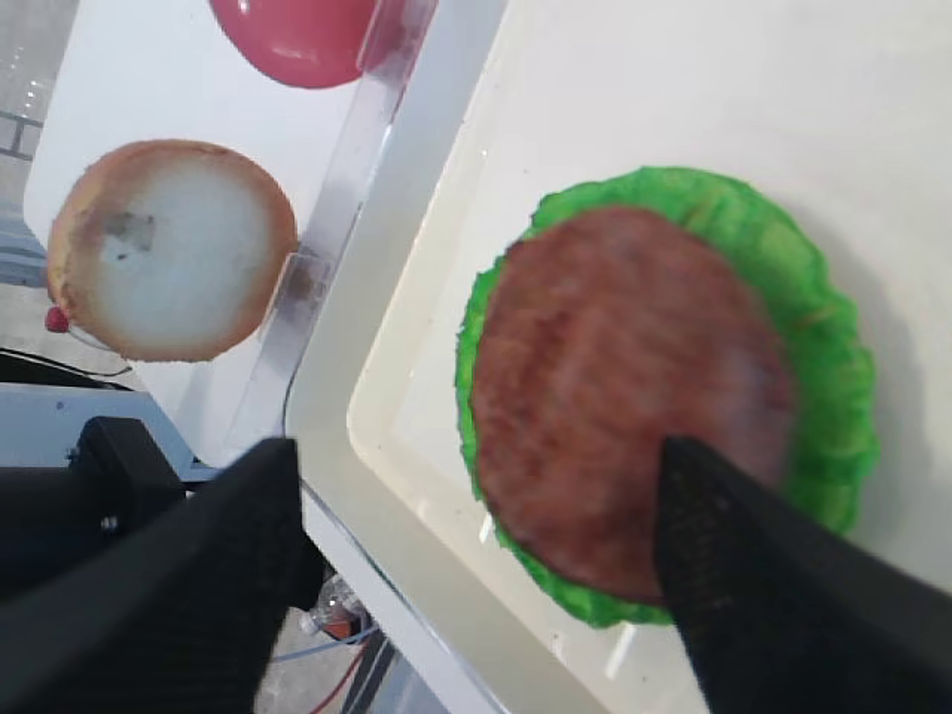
Q1. State whether the brown meat patty seen at (625, 387) appears left or right of the gripper.
A1. right

Q2. Robot self-check: advance 0.7 inches in gripper direction; still short of the brown meat patty seen at (625, 387)?
A2. Yes.

